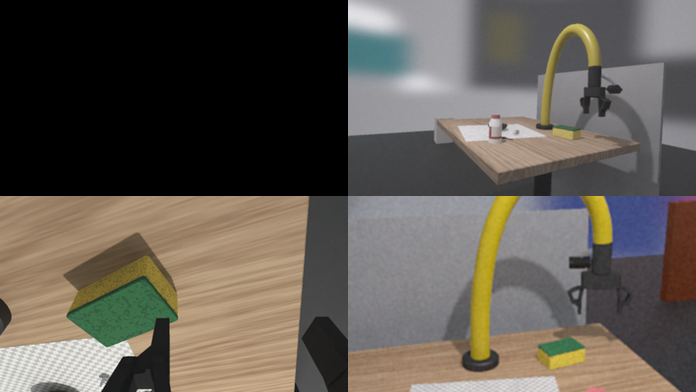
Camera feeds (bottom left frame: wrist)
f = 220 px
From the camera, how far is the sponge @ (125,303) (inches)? 8.2 in.
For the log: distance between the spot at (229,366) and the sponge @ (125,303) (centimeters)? 23.4 cm.
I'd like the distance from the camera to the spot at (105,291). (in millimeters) 211 mm.
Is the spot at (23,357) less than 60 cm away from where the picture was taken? Yes.
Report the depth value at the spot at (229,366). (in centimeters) 36.3 cm.
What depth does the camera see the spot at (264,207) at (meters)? 0.191 m.
